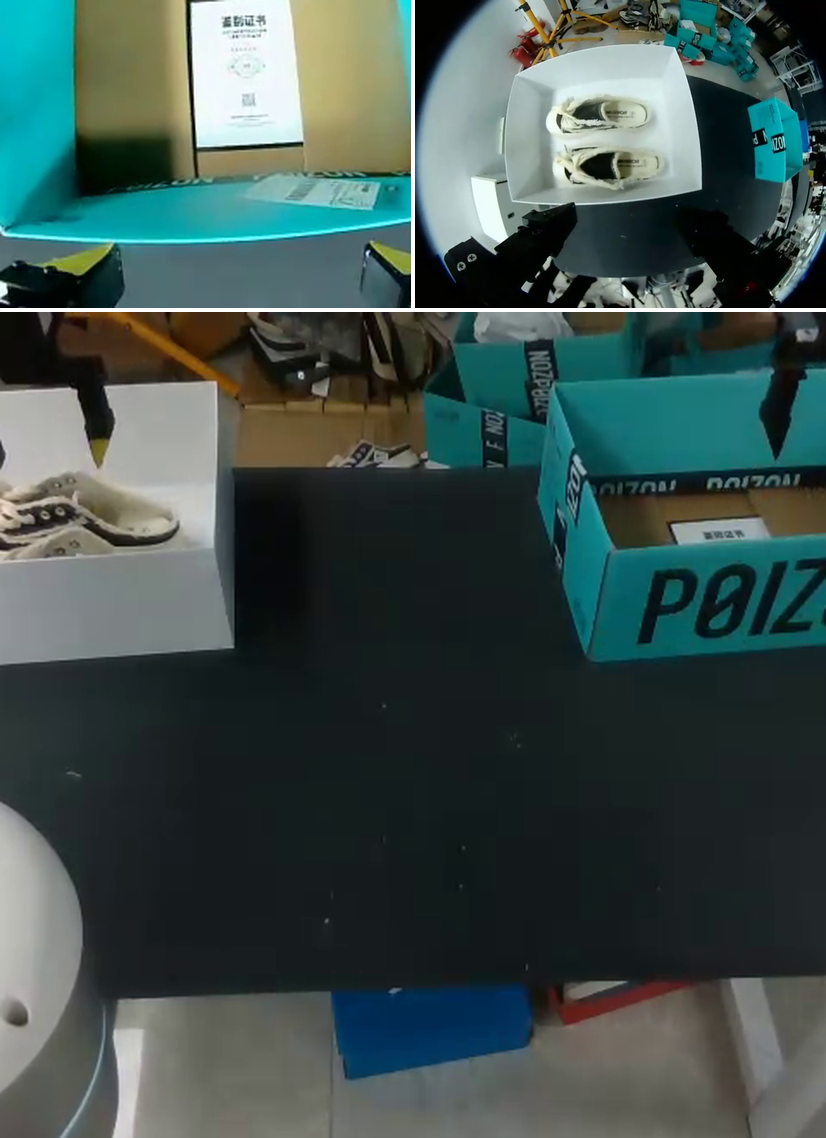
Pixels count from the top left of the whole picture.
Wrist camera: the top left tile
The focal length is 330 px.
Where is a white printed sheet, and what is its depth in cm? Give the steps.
Position in the image: (247, 72)
Edges: (191, 76), (296, 70)
Apparent span = √((296 - 191)² + (76 - 70)²) = 105 px
Real span ≈ 11.3 cm
Depth = focal length · real span / apparent span = 330 · 11.3 / 105 = 35.5 cm
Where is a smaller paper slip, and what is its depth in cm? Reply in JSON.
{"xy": [314, 188], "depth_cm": 27.4}
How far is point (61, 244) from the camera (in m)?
0.350
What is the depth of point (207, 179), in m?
0.350
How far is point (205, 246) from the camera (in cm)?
35.1
